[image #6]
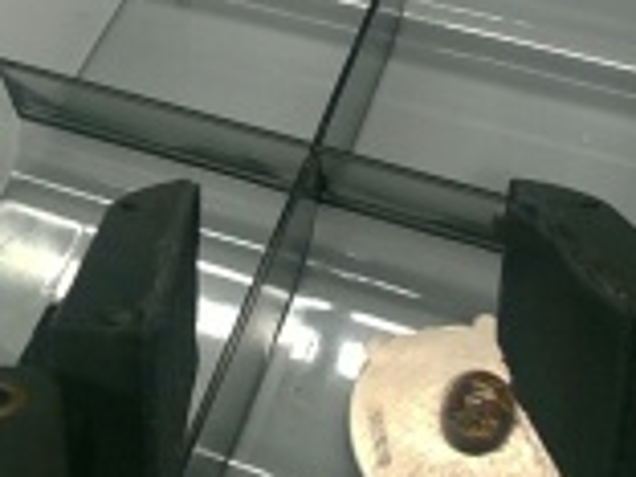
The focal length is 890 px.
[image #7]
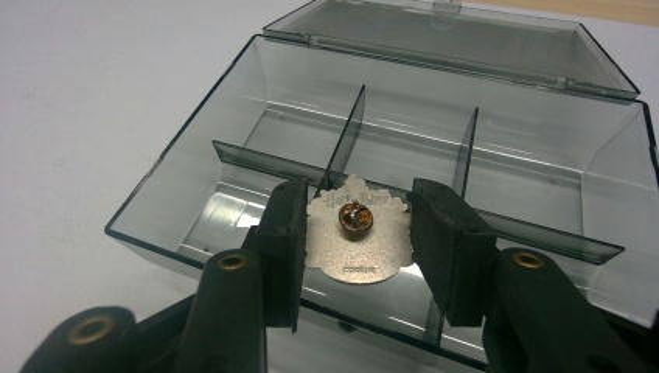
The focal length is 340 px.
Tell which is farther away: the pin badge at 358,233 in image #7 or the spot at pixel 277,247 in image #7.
the pin badge at 358,233 in image #7
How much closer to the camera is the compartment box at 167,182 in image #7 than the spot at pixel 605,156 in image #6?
1.3 inches
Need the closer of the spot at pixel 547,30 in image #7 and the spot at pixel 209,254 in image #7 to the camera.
the spot at pixel 209,254 in image #7
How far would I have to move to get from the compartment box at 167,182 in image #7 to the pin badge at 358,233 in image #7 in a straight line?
3.5 inches
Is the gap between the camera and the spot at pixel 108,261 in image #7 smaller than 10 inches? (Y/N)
Y
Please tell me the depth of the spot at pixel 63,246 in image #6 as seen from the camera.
6.4 inches
